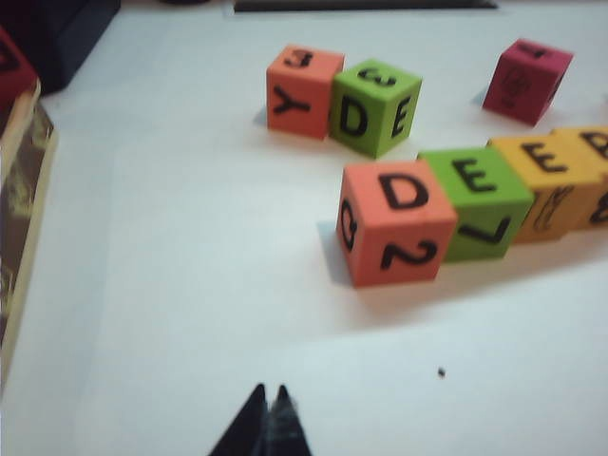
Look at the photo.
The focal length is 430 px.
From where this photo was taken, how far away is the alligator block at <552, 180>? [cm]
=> The alligator block at <552, 180> appears at a camera distance of 25.1 centimetres.
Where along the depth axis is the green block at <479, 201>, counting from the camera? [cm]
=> The picture puts the green block at <479, 201> at a depth of 23.5 centimetres.
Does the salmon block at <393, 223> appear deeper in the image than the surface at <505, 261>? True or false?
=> False.
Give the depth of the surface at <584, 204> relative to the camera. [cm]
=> The distance between the lens and the surface at <584, 204> is 26.7 centimetres.
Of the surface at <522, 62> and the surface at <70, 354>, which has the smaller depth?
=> Of the surface at <522, 62> and the surface at <70, 354>, nearest the camera position is the surface at <70, 354>.
